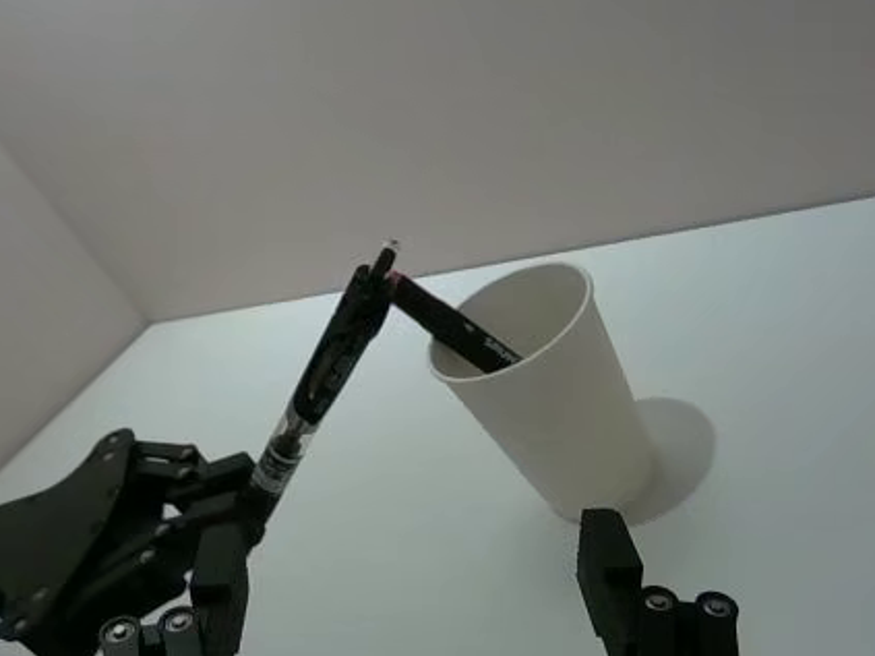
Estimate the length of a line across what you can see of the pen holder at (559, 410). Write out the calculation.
Physical size ≈ 7.2 cm
Opposite edges: (479, 421), (621, 370)
Size in pixels = √((621 − 479)² + (421 − 370)²) = 151 px
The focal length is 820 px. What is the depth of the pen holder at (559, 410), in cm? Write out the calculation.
Distance = focal length × physical size / size in pixels = 820 × 7.2 / 151 = 39.1 cm
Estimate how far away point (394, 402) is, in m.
0.634
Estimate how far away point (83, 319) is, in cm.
102.1
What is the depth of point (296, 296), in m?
0.893
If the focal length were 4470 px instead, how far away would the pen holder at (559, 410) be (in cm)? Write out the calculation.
Distance = focal length × physical size / size in pixels = 4470 × 7.2 / 151 = 213.1 cm
